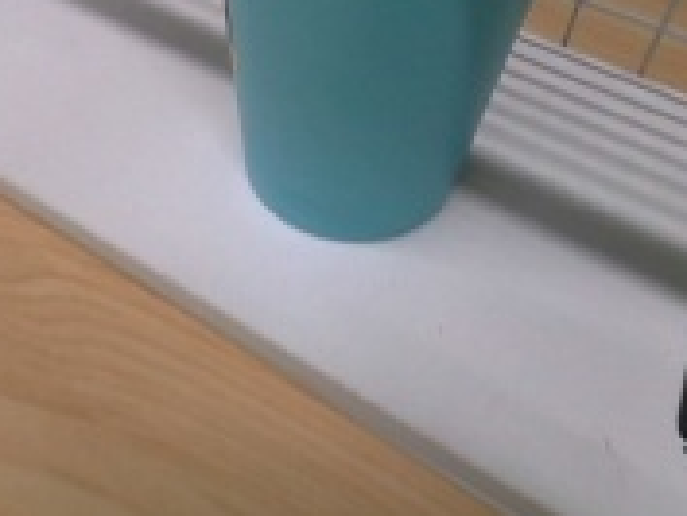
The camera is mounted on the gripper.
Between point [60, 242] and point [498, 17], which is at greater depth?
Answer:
Point [60, 242] is deeper.
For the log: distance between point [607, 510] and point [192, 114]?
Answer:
162 millimeters
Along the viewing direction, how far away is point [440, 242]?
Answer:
I'd say 240 millimeters.
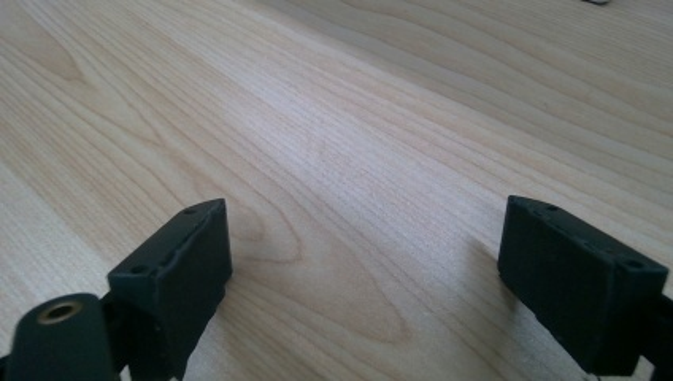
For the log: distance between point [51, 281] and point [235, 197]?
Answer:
59 millimeters
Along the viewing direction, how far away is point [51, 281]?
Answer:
I'd say 103 millimeters.
